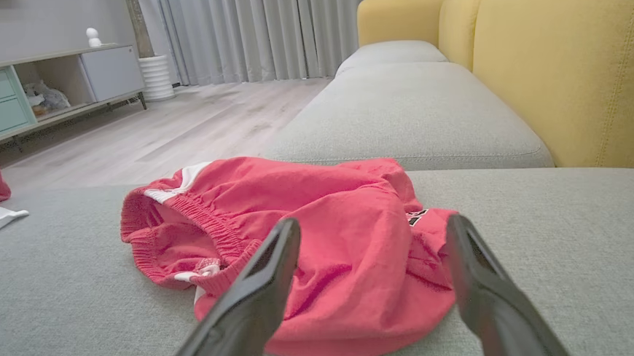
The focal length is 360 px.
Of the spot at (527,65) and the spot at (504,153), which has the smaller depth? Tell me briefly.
The spot at (504,153), by the look of it.
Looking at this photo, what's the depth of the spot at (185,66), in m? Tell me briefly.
Depth: 3.970 m.
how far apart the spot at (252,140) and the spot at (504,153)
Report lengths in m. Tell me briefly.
Approximately 1.540 m.
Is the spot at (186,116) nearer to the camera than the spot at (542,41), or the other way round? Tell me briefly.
The spot at (542,41), it seems.
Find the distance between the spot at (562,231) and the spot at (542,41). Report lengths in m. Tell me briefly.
Best guess: 0.595 m.
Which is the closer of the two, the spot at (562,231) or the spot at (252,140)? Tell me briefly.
Looks like the spot at (562,231).
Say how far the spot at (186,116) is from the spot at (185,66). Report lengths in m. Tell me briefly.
Best guess: 1.538 m.
